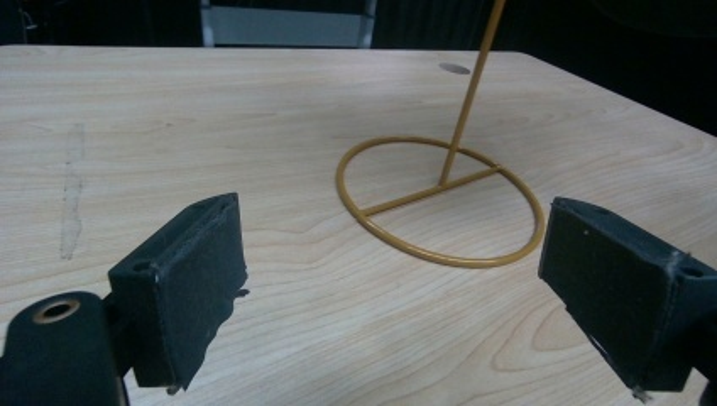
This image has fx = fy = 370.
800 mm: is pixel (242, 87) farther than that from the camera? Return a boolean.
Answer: false
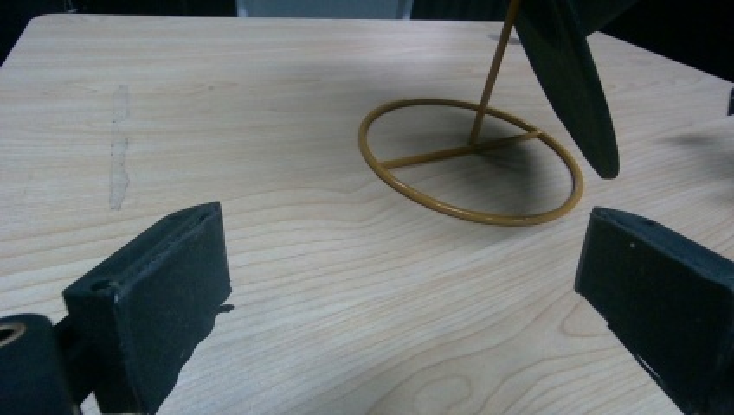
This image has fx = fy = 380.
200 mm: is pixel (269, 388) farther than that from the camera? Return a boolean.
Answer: false
